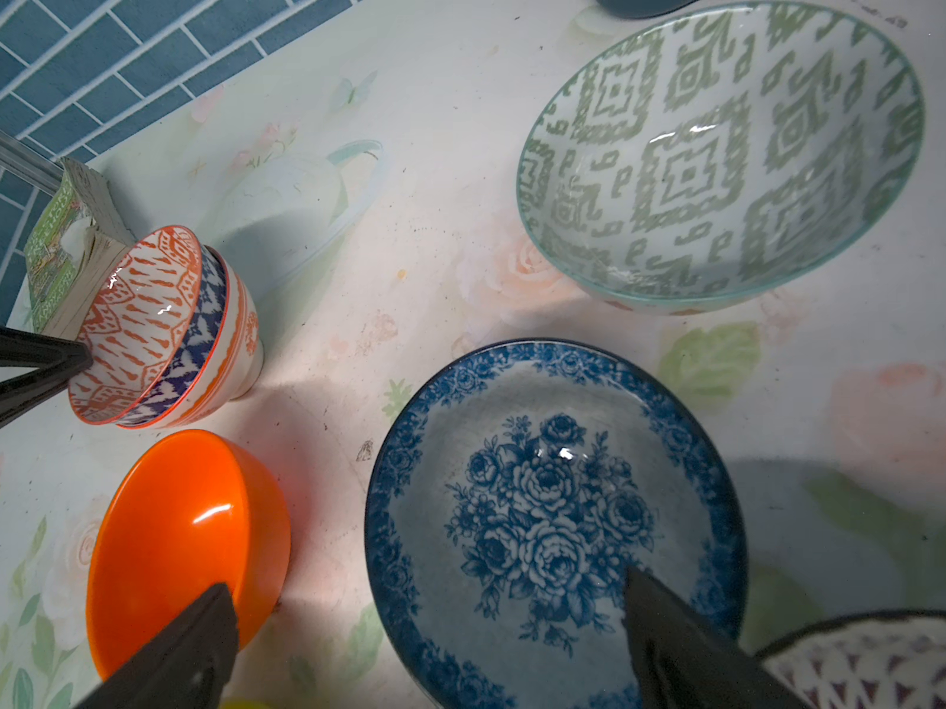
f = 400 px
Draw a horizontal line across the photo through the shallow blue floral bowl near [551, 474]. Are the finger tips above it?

no

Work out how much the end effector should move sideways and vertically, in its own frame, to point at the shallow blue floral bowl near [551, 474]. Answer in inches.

2.2in right; 1.1in down

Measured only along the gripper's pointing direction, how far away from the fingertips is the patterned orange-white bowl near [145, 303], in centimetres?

19.6cm

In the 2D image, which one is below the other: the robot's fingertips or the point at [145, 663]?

the point at [145, 663]

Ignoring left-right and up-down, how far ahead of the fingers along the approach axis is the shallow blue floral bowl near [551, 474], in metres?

0.073m

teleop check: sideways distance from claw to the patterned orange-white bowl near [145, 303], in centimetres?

19.0cm left

